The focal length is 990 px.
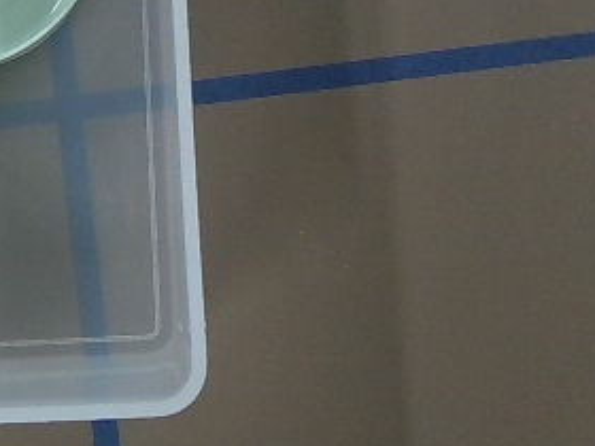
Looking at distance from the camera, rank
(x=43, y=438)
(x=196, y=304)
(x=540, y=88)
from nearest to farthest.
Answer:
(x=196, y=304)
(x=43, y=438)
(x=540, y=88)

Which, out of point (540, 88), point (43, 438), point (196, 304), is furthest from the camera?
point (540, 88)

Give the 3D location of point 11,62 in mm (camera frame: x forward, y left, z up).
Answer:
(384, 114, 64)

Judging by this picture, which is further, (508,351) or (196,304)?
(508,351)

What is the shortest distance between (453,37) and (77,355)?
196 mm

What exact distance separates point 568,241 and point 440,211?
0.052m

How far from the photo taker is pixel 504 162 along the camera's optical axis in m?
0.404

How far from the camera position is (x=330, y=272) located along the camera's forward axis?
39.4cm

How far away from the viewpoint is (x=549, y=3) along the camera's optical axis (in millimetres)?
409

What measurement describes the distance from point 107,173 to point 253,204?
5.9cm

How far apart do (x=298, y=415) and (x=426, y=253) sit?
0.081 m

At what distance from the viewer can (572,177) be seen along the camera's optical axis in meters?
0.407

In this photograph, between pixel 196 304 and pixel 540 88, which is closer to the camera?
pixel 196 304

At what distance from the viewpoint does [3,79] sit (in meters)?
0.383

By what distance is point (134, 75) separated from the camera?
38.9cm

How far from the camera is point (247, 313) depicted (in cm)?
39.0

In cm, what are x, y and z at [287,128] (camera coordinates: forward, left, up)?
(39.5, 0.4, 3.8)

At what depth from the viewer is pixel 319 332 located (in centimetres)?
39.2

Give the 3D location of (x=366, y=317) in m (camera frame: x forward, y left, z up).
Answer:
(0.395, -0.027, -0.037)

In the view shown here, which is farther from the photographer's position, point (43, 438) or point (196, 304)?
point (43, 438)

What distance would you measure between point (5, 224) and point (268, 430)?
131 millimetres

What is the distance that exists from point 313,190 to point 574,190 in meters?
0.104

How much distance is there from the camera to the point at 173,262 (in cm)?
38.2
